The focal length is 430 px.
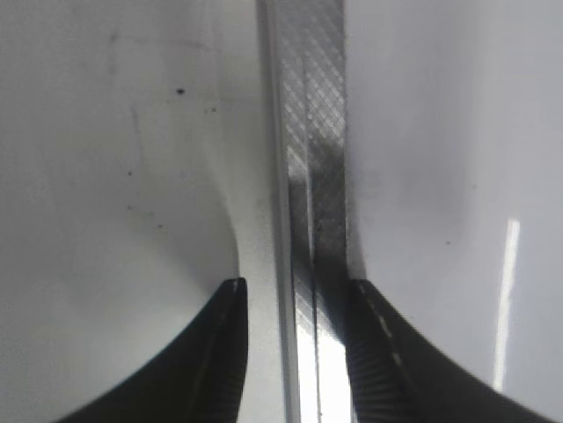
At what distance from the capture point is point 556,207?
13.1 centimetres

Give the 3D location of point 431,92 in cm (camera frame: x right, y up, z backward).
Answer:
(4.0, 2.8, -11.6)

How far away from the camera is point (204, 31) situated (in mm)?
107

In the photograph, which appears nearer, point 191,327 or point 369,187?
point 191,327

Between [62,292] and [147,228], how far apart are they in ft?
0.097

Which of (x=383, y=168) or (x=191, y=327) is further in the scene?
(x=383, y=168)

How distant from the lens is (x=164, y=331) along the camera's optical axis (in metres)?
0.127

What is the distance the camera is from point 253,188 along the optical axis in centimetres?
11.9

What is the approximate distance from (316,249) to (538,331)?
8.2cm

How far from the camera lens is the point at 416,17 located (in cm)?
11.1

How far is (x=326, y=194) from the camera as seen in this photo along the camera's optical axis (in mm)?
118

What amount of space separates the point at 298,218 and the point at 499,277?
0.220 feet

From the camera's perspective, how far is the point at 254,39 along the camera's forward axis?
0.357 feet

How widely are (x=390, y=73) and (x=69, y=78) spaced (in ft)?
0.264

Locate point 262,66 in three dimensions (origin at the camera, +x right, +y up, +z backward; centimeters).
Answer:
(-0.5, 3.3, -11.1)

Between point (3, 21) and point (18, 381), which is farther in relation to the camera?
point (18, 381)

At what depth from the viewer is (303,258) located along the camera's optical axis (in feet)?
0.402

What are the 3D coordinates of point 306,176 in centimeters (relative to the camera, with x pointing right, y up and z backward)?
(0.7, 0.5, -11.6)

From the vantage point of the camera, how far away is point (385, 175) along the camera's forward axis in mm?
121

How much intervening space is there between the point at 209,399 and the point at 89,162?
0.229 feet

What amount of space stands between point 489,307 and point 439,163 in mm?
51
